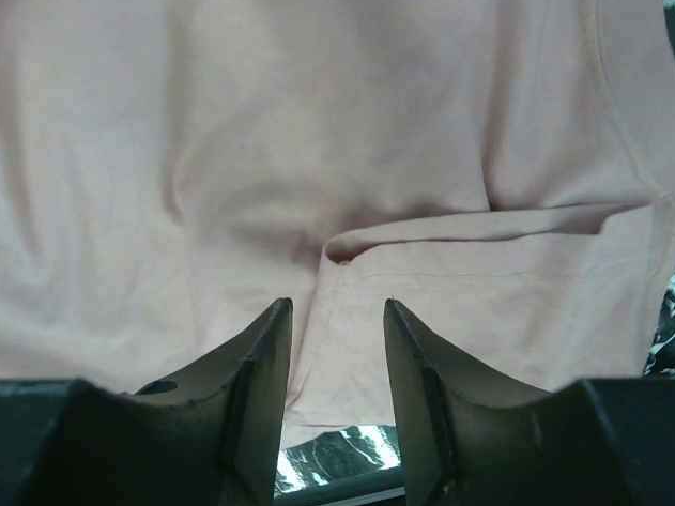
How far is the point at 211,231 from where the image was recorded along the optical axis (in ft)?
0.722

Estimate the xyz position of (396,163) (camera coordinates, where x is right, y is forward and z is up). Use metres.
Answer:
(0.028, 0.200, 0.043)

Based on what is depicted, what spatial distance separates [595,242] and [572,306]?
1.47 inches

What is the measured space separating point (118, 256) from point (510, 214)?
208mm

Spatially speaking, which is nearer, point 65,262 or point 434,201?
point 434,201

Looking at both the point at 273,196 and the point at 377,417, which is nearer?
the point at 273,196

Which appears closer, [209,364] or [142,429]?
[142,429]

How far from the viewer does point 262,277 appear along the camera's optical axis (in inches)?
8.93

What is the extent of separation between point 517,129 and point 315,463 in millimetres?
240

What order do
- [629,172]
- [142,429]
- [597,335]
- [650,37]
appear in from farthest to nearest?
1. [597,335]
2. [629,172]
3. [650,37]
4. [142,429]

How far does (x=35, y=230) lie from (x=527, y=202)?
25.9 centimetres

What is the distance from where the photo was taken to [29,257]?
23.4 centimetres

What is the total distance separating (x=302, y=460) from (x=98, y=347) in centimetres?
15.0

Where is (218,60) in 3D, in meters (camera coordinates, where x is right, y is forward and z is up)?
(-0.053, 0.188, 0.086)

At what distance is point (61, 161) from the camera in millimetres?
211

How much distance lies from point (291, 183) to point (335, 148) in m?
0.028

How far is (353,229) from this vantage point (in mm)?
213

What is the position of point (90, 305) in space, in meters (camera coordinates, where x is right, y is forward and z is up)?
(-0.144, 0.244, -0.031)

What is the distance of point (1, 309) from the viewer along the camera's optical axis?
25.1 cm

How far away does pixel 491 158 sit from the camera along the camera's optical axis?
0.644ft

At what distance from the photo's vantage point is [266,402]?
99 mm

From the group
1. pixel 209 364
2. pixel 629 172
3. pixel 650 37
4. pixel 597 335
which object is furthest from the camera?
pixel 597 335

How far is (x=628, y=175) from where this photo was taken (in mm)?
194
